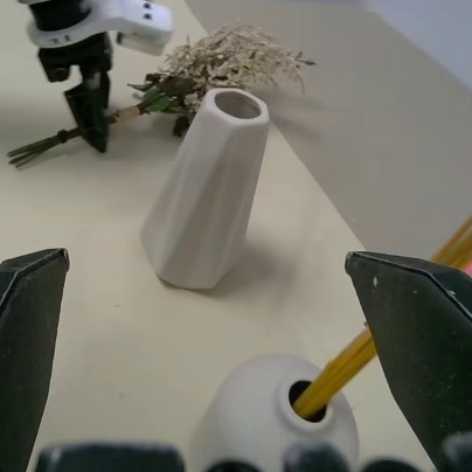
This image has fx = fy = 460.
Give an estimate of the overall length of the tall vase located at <198, 217>.
a. 144 mm
b. 36 mm
c. 289 mm
d. 71 mm
a. 144 mm
To pick up the tall vase located at <198, 217>, how wide is it across?
a. 59 mm
b. 114 mm
c. 30 mm
d. 222 mm
a. 59 mm
Where along the depth axis is the tall vase located at <198, 217>, counting from the camera?
a. 172 mm
b. 302 mm
b. 302 mm
